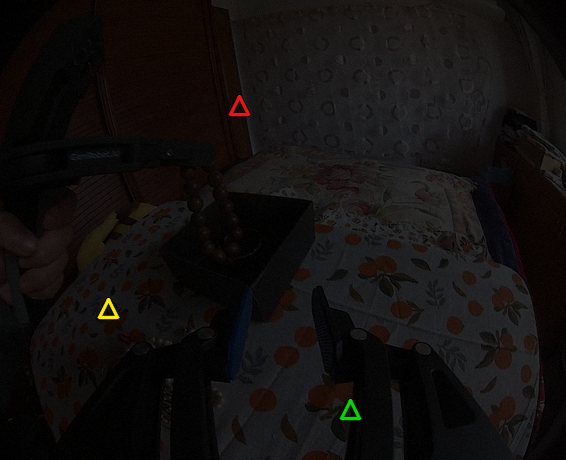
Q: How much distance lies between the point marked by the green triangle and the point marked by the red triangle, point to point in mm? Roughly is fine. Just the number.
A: 2370
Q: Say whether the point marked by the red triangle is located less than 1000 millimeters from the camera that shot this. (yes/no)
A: No
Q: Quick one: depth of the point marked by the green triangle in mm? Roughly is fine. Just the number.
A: 116
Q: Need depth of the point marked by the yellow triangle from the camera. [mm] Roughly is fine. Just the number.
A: 215
